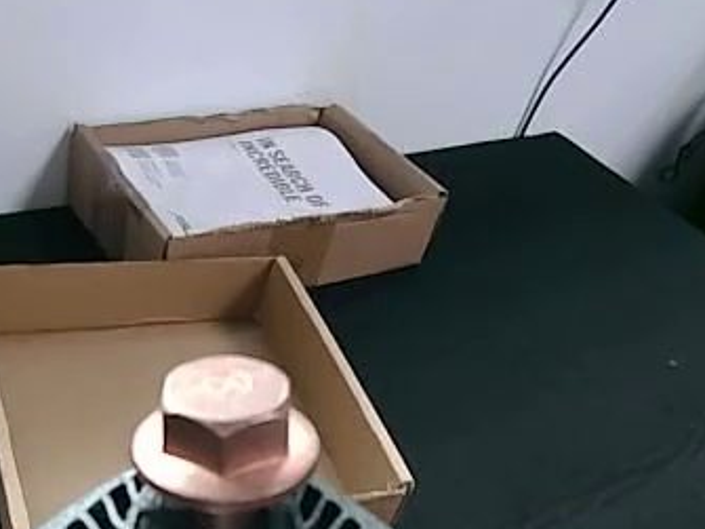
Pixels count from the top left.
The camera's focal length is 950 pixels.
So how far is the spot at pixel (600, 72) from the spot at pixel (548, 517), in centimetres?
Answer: Estimated: 48.2cm.
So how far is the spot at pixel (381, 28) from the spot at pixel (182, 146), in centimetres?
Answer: Estimated: 17.1cm.
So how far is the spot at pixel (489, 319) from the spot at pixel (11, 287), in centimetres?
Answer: Estimated: 30.2cm.
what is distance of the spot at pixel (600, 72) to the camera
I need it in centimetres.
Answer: Estimated at 84.7cm.
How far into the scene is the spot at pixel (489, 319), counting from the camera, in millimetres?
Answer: The camera is 627mm from the spot at pixel (489, 319).
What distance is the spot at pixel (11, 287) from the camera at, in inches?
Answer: Maybe 19.2in.
